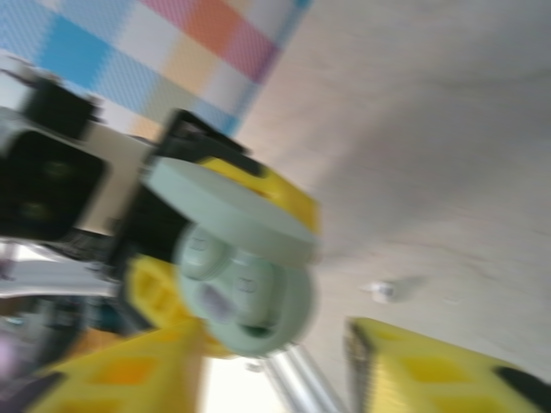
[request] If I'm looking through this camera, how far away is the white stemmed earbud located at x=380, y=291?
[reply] 14.0 inches
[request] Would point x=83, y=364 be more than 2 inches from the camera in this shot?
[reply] Yes
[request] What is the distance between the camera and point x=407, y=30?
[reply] 17.5 inches
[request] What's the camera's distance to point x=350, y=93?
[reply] 19.1 inches
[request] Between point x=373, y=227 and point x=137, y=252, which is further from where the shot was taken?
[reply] Point x=373, y=227
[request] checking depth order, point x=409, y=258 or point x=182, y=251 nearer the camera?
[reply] Point x=182, y=251
